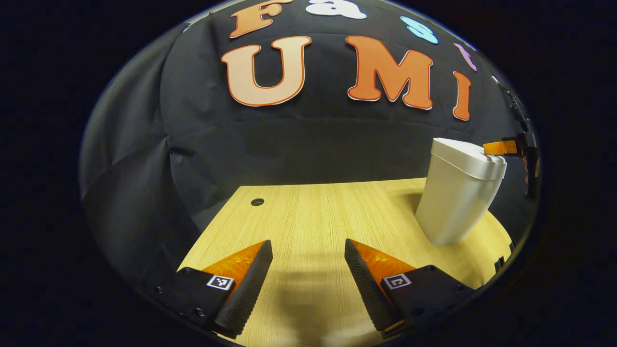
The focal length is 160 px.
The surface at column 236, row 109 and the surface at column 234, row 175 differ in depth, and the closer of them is the surface at column 236, row 109.
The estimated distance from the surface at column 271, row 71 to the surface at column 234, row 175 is 40 centimetres.
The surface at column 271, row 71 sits 31 centimetres from the camera.
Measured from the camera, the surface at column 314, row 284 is 21 centimetres away.
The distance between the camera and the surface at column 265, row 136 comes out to 42 centimetres.
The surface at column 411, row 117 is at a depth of 37 centimetres.
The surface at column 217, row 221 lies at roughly 37 centimetres from the camera.
